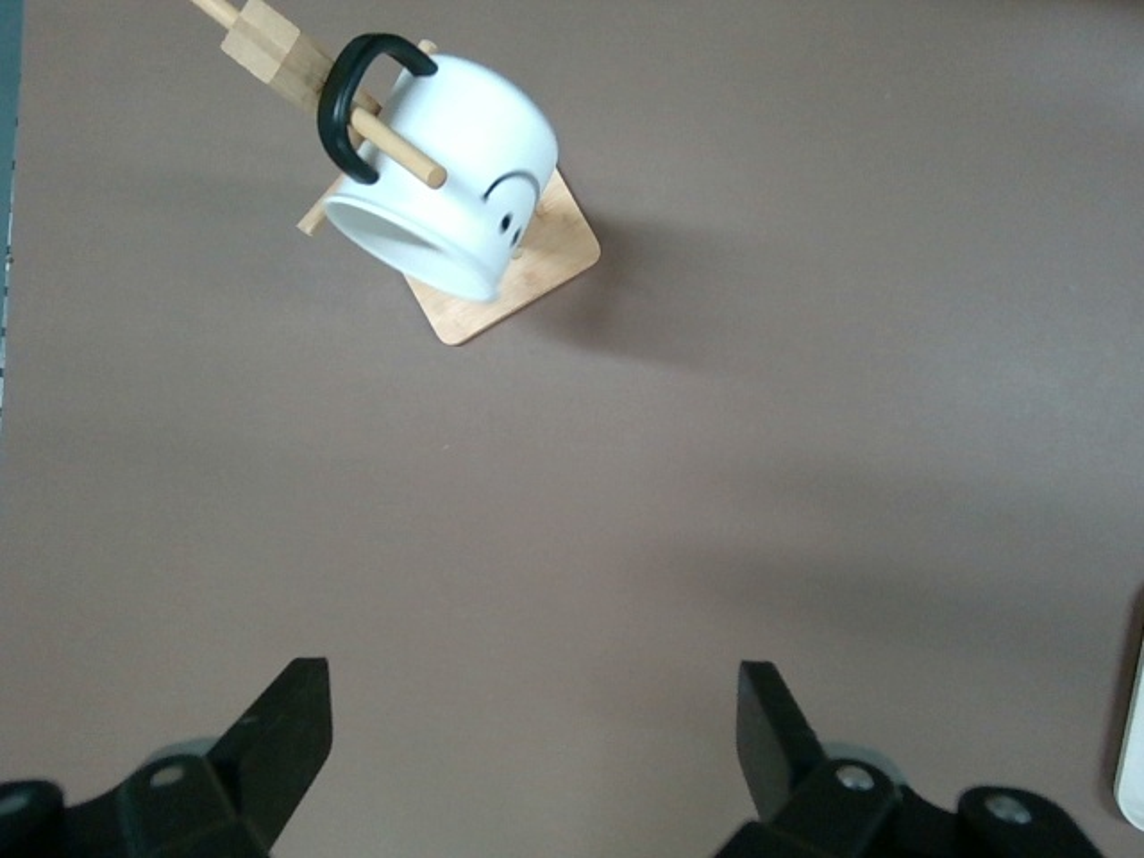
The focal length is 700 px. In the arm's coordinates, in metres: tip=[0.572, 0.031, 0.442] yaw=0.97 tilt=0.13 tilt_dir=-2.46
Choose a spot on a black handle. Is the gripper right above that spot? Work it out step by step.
Black handle: at (335, 106)
Going straight down, the gripper lands at: (631, 480)
Gap right in the picture ≈ -0.100 m
Gap up in the picture ≈ 0.191 m
Picture right, in the arm's axes = (cos(yaw), sin(yaw)) = (cos(0.97), sin(0.97)) = (0.565, 0.825)
Picture up, in the arm's axes = (-sin(yaw), cos(yaw)) = (-0.825, 0.565)
Move = gap right × picture right + gap up × picture up = -0.100 × (0.565, 0.825) + 0.191 × (-0.825, 0.565) = (-0.214, 0.025) m
New position = tip + move = (0.572, 0.031) + (-0.214, 0.025) = (0.358, 0.056) m
Distance to move = √((-0.214)² + 0.025²) = 0.215 m
Lined up (within 0.02 m)? 0.215 ≥ 0.02, so no
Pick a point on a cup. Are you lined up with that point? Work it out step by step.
Cup: at (451, 236)
Going straight down, the gripper lands at: (631, 480)
Gap right in the picture ≈ -0.064 m
Gap up in the picture ≈ 0.144 m
Picture right, in the arm's axes = (cos(yaw), sin(yaw)) = (cos(0.97), sin(0.97)) = (0.565, 0.825)
Picture up, in the arm's axes = (-sin(yaw), cos(yaw)) = (-0.825, 0.565)
Move = gap right × picture right + gap up × picture up = -0.064 × (0.565, 0.825) + 0.144 × (-0.825, 0.565) = (-0.155, 0.029) m
New position = tip + move = (0.572, 0.031) + (-0.155, 0.029) = (0.417, 0.060) m
Distance to move = √((-0.155)² + 0.029²) = 0.158 m
Lined up (within 0.02 m)? 0.158 ≥ 0.02, so no
